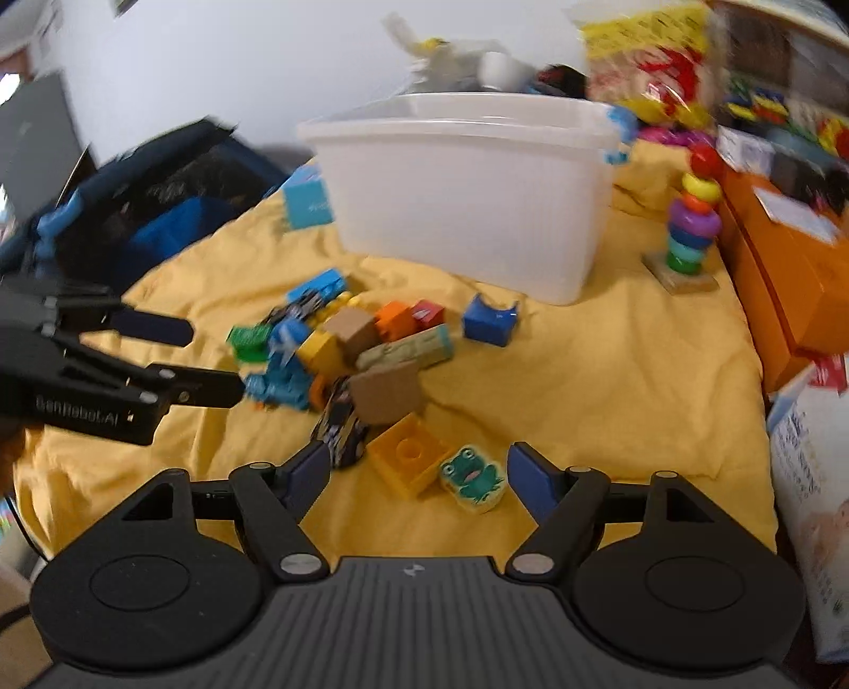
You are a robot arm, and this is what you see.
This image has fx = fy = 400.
Given a 0.083 meters finger opening, is the yellow brick seen at x=408, y=457 narrow enough?
Answer: yep
Camera directions only: what left/right, up/down and forward/back move takes the yellow brick seen at x=408, y=457 to the frog tile seen at x=473, y=477?
Answer: 0.032 meters to the right, then 0.008 meters down, then 0.011 meters back
